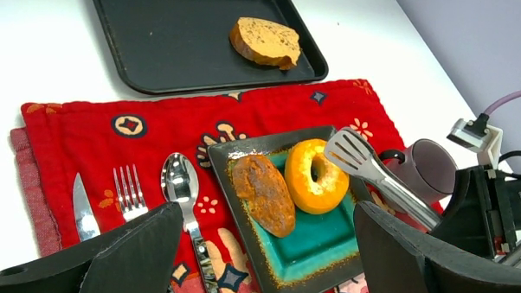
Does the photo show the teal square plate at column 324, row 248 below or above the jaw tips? below
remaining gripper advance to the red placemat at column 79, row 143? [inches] 6.3
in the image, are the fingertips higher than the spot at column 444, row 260 yep
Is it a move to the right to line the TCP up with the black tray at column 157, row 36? nope
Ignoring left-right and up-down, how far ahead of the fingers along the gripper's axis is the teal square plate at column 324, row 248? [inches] 4.3
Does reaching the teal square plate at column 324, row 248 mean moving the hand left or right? right
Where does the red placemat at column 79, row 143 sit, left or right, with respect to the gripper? left
